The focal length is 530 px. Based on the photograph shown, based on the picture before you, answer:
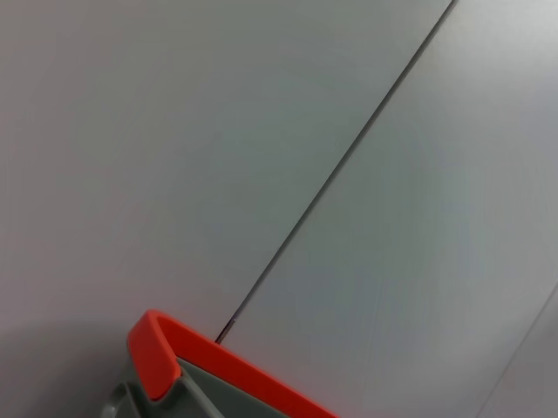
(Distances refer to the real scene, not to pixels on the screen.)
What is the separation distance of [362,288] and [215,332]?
0.17m

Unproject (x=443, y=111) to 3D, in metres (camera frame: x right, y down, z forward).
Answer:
(0.183, -0.110, 0.578)

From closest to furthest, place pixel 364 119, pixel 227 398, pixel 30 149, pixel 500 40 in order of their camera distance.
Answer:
pixel 30 149 → pixel 227 398 → pixel 364 119 → pixel 500 40

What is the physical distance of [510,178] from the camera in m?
0.65

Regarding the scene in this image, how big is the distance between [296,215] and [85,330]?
0.21 m

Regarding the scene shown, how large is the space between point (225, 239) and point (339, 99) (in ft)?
0.57

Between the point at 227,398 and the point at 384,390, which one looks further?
the point at 384,390

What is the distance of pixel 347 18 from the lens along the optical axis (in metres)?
0.50

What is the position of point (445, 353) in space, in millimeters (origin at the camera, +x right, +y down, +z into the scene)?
(206, 169, 643)

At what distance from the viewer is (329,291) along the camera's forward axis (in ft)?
1.79

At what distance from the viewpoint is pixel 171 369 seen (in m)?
0.31

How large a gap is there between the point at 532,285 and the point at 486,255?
10.3 centimetres

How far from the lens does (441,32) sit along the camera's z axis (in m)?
0.56

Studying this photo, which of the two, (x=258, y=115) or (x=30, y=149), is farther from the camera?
(x=258, y=115)

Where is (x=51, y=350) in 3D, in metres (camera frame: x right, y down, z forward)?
(-0.175, 0.110, 0.425)

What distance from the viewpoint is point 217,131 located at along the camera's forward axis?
0.46 m

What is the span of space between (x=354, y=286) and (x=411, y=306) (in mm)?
88

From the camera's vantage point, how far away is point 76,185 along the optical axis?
413 millimetres

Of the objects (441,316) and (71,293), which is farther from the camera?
(441,316)

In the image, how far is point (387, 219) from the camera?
1.858 ft

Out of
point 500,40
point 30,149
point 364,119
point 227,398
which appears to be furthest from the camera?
point 500,40

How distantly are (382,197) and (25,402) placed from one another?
376 mm

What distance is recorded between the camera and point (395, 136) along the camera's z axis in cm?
55.3
